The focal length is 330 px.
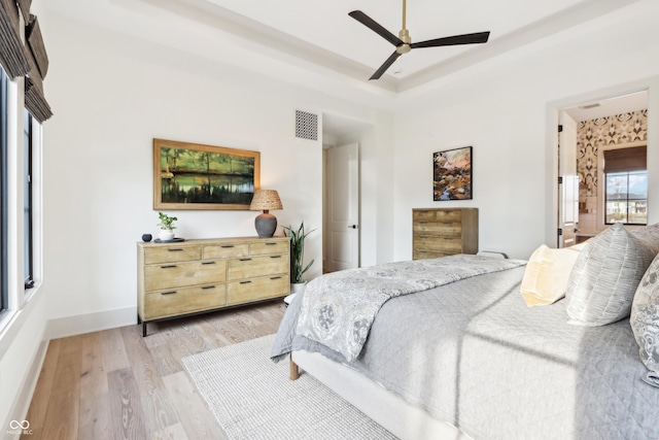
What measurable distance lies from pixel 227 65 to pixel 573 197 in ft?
14.4

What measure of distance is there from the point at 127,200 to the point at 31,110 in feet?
3.76

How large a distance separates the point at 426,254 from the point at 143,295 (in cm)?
334

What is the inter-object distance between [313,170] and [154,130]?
1955mm

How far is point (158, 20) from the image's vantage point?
9.29 feet

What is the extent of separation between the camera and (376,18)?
312cm

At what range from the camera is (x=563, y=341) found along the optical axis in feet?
3.41

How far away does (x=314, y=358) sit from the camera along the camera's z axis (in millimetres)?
1871

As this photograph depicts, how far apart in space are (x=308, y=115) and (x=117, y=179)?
239 cm

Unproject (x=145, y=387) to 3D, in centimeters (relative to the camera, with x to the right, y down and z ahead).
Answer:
(-111, 101, 197)

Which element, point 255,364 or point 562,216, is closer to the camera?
point 255,364

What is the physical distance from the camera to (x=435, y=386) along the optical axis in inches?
47.9

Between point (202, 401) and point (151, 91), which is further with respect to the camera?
point (151, 91)

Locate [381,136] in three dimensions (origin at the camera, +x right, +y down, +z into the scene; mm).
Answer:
(834, -1338, 5258)

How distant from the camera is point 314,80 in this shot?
410cm

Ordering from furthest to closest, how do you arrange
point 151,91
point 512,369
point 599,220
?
point 599,220 > point 151,91 > point 512,369

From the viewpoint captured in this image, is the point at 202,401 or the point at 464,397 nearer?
the point at 464,397

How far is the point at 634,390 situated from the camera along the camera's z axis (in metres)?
0.84

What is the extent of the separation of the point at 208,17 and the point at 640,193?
653 cm

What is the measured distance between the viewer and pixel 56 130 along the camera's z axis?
276 centimetres

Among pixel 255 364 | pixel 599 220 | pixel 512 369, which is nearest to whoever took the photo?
pixel 512 369

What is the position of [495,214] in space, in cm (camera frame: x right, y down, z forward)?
(213, -7, 420)

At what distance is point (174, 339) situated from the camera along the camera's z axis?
2.74m
